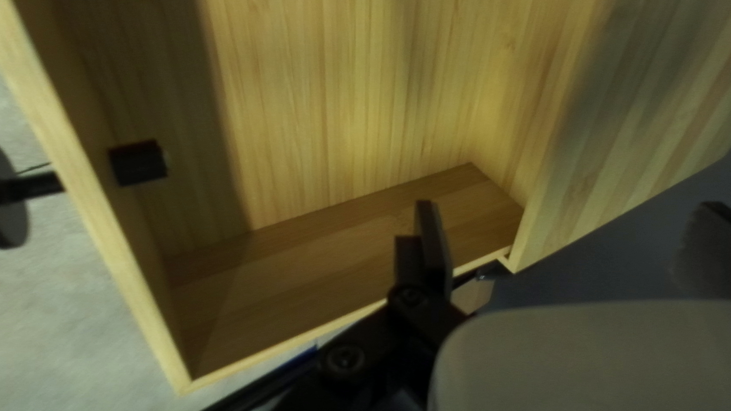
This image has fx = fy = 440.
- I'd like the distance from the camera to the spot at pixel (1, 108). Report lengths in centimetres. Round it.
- 20 centimetres
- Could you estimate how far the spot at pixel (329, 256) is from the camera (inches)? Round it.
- 8 inches
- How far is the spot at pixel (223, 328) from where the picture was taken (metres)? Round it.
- 0.17 metres
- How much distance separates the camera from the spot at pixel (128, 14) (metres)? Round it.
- 0.13 metres
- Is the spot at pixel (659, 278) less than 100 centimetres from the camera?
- Yes
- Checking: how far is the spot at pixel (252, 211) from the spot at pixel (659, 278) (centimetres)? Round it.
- 47 centimetres
